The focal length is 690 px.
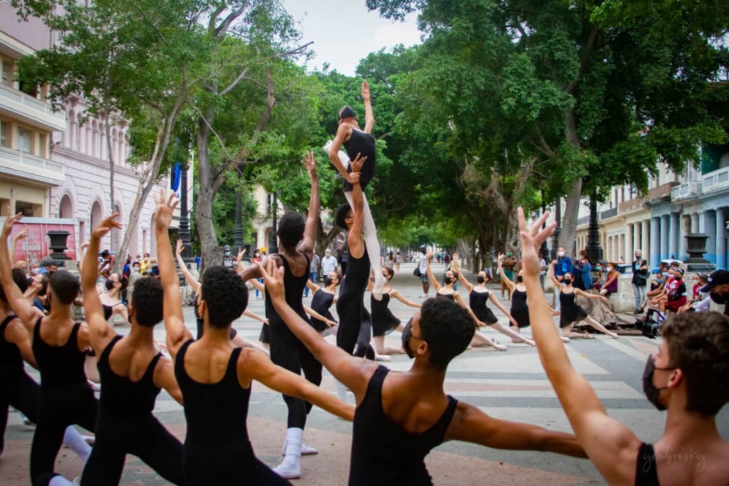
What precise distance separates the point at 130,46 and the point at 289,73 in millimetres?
6188

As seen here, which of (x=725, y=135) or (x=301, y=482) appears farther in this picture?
(x=725, y=135)

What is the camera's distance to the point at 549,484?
477 cm

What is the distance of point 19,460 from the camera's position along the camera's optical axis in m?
5.42

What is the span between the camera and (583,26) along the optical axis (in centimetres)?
2302

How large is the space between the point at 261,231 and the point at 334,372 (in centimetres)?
7457

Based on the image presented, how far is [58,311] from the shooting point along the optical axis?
4273mm

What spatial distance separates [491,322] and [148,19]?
1221 centimetres

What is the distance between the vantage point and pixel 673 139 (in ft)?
69.2

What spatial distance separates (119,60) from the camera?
60.0 ft

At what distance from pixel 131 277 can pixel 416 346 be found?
1739 centimetres

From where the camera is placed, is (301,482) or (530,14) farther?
(530,14)

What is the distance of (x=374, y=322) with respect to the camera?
34.7ft

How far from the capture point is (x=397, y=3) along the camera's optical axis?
79.2 feet

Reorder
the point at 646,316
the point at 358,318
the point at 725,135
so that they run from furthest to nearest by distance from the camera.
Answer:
the point at 725,135 > the point at 646,316 > the point at 358,318

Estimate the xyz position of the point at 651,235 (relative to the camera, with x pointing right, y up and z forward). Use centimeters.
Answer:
(2324, 63, 5569)

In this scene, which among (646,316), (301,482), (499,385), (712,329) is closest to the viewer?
(712,329)

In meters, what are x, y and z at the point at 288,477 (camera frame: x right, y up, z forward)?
(-0.52, -1.61, 4.71)

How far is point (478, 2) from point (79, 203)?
24148mm

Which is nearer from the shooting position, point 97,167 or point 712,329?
point 712,329

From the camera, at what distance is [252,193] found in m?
69.6

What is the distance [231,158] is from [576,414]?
20.2m

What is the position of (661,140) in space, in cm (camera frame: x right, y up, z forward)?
(925, 318, 2136)
